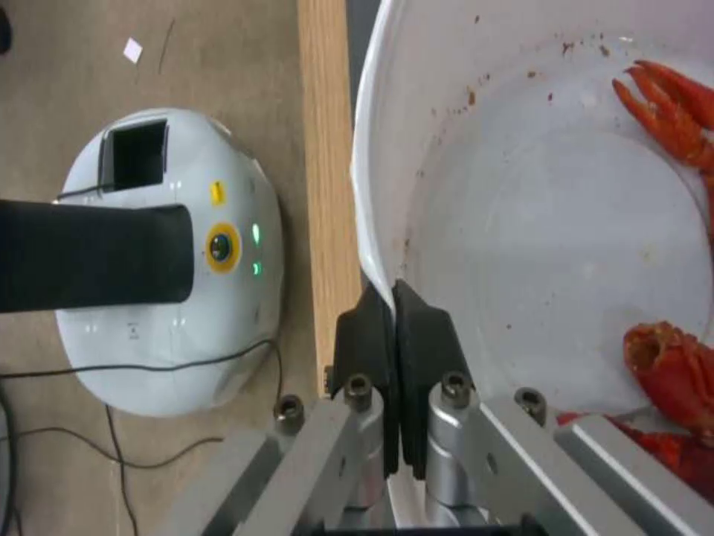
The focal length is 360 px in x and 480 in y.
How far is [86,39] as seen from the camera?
47.69 inches

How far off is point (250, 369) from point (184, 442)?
0.351 meters

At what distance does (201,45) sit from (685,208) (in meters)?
1.248

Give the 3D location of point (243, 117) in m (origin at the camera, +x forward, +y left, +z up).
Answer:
(1.081, 0.345, 0.344)

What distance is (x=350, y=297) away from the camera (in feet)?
0.739

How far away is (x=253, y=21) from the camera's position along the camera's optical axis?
108.1 centimetres

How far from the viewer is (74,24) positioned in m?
1.222

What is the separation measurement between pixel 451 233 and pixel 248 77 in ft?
3.480

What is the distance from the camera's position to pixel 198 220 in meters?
0.813

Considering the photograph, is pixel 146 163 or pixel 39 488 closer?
pixel 146 163

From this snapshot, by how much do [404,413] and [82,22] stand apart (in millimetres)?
1609

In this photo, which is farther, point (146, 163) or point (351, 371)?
point (146, 163)

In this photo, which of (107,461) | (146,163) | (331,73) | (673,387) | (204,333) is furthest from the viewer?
(107,461)

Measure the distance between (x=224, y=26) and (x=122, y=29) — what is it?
379mm

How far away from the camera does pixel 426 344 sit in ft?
0.352

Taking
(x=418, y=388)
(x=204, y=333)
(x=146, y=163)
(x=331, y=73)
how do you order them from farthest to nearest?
(x=146, y=163), (x=204, y=333), (x=331, y=73), (x=418, y=388)

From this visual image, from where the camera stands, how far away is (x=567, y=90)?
180mm

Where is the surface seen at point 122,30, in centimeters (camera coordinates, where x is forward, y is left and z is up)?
(118.0, 78.1, 59.8)

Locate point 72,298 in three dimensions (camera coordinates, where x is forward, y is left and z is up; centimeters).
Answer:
(69.9, 55.9, -4.0)

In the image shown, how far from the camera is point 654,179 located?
0.178 m

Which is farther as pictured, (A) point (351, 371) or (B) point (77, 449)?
(B) point (77, 449)

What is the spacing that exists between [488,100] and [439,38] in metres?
0.040

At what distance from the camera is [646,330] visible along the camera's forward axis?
0.556 feet
